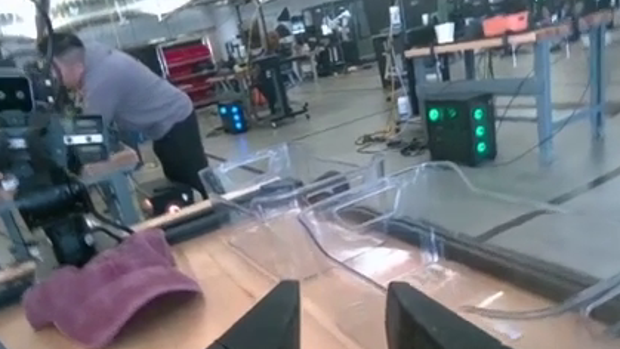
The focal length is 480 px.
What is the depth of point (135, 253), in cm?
57.8
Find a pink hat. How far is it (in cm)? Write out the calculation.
Position in the image: (91, 297)
Opposite edges: (52, 324), (170, 256)
Span in the image = √((170 − 52)² + (324 − 256)²) = 136 px
Physical span ≈ 15.1 cm
Distance from the camera = focal length × physical span / span in the image = 480 × 15.1 / 136 = 53.3 cm
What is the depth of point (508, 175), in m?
3.09
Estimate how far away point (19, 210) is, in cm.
63.8
